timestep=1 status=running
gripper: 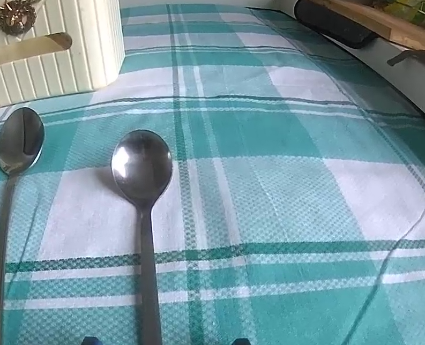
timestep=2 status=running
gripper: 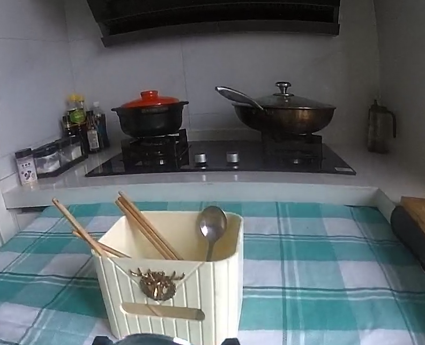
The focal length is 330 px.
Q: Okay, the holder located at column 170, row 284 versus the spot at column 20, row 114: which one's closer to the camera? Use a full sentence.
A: Looking at the holder located at column 170, row 284 and the spot at column 20, row 114, the camera sits closer to the holder located at column 170, row 284.
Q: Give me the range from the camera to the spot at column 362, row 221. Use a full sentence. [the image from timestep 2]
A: Looking through the camera, the spot at column 362, row 221 is about 26.5 in away.
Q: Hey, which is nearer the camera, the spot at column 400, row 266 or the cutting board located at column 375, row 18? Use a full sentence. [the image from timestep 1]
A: When the spot at column 400, row 266 and the cutting board located at column 375, row 18 are compared by distance to the camera, the closer is the spot at column 400, row 266.
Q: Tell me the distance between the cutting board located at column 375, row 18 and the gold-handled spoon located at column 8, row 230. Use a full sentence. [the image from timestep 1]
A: The vector from the cutting board located at column 375, row 18 to the gold-handled spoon located at column 8, row 230 has a length of 19.7 in.
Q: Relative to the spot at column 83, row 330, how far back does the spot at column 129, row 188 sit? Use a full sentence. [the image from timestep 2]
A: The front-to-back separation from the spot at column 83, row 330 back to the spot at column 129, row 188 is 17.0 in.
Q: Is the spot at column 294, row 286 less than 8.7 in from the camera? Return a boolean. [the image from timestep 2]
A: False
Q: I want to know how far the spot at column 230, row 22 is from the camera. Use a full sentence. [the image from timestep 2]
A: The distance from the camera to the spot at column 230, row 22 is 44.6 in.
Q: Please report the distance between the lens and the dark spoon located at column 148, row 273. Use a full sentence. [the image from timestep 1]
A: The distance from the camera to the dark spoon located at column 148, row 273 comes out to 5.7 in.
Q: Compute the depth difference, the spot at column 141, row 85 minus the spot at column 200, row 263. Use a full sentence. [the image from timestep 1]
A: Along the optical axis, the spot at column 141, row 85 is offset behind the spot at column 200, row 263 by 6.4 in.
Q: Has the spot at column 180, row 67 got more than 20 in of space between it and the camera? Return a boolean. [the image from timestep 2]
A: True
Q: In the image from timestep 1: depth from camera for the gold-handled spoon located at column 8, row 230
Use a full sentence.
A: The gold-handled spoon located at column 8, row 230 is at a depth of 6.3 in.
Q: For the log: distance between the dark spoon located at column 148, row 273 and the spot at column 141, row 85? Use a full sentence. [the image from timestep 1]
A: The 3D distance between the dark spoon located at column 148, row 273 and the spot at column 141, row 85 comes to 8.7 in.
